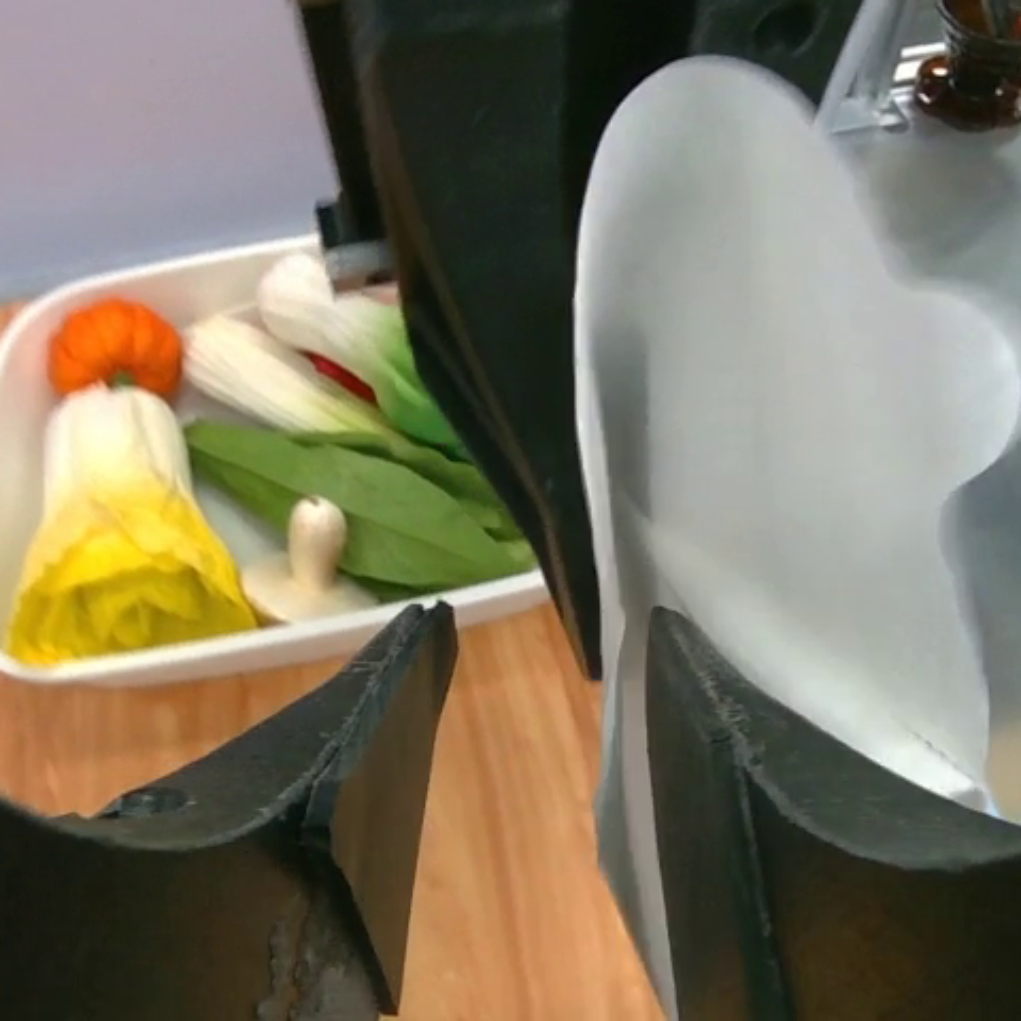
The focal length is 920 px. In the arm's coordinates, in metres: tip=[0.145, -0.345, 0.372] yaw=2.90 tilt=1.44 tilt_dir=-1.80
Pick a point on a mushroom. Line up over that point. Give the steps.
Mushroom: at (296, 590)
Where the gripper would land: (591, 929)
Offset right in the image: about -0.156 m
Offset up in the image: about 0.162 m
Image right, in the arm's axes = (cos(yaw), sin(yaw)) = (cos(2.90), sin(2.90)) = (-0.971, 0.239)
Image up, in the arm's axes = (-sin(yaw), cos(yaw)) = (-0.239, -0.971)
Move = offset right * image right + offset up * image up = -0.156 * (-0.971, 0.239) + 0.162 * (-0.239, -0.971) = (0.113, -0.195) m
Goal = tip + move = (0.145, -0.345) + (0.113, -0.195) = (0.258, -0.540) m
Distance to move = sqrt(0.113^2 + (-0.195)^2) = 0.225 m
Lined up before moving (within 0.02 m)? 0.225 >= 0.02, so no
